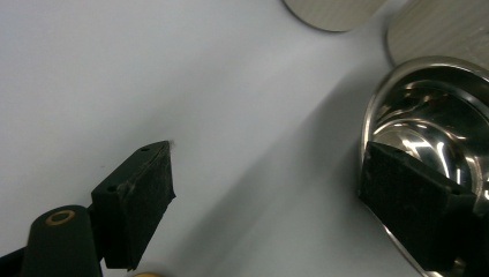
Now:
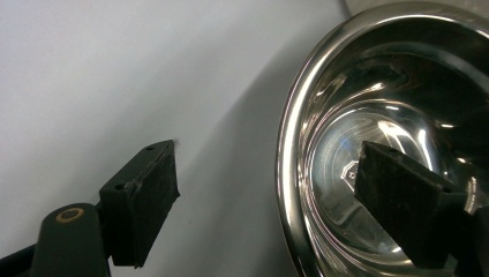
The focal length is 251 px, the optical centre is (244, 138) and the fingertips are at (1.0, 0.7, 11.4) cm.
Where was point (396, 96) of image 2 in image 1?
[424, 118]
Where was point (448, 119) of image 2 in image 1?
[461, 138]
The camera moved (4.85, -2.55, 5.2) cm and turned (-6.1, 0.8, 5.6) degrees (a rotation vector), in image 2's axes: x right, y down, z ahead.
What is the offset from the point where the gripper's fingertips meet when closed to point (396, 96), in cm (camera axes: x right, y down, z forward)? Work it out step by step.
Match in image 1: (424, 118)
Lens distortion: small, but there's too little parallax to triangulate reliably
Depth by eye ≈ 13.0 cm
Right of the camera = (x − centre x) × depth ÷ focal length = (396 − 244) × 13.0 ÷ 251 = 7.9 cm
Down from the camera = (y − centre y) × depth ÷ focal length = (96 − 138) × 13.0 ÷ 251 = -2.2 cm
Offset = (right, down, depth) − fingertips = (7.9, -2.2, 13.0) − (1.0, 0.7, 11.4) = (6.9, -2.9, 1.6) cm
Between the fingers? no
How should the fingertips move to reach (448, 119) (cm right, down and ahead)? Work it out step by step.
Match in image 1: (461, 138)
Lens distortion: small
Without the rotation = (461, 138) rotated by (6.1, -0.8, -5.6) degrees = (455, 90)
Parallax in y = 90 − 119 = -29 px
Pixels from centre = 90 − 138 = -48 px
Depth = (focal length × move down − pixels from centre × move ahead) ÷ parallax = (251 × (-2.55) − (-48) × 5.2) ÷ (-29) = (-640.05 − (-249.6)) ÷ (-29) = -390.45 ÷ (-29) = 13.5 cm
Right of the camera = (x − centre x) × depth ÷ focal length = (448 − 244) × 13.5 ÷ 251 = 11.0 cm
Down from the camera = (y − centre y) × depth ÷ focal length = (119 − 138) × 13.5 ÷ 251 = -1.0 cm
Offset = (right, down, depth) − fingertips = (11.0, -1.0, 13.5) − (1.0, 0.7, 11.4) = (10.0, -1.7, 2.1) cm
Between the fingers? no
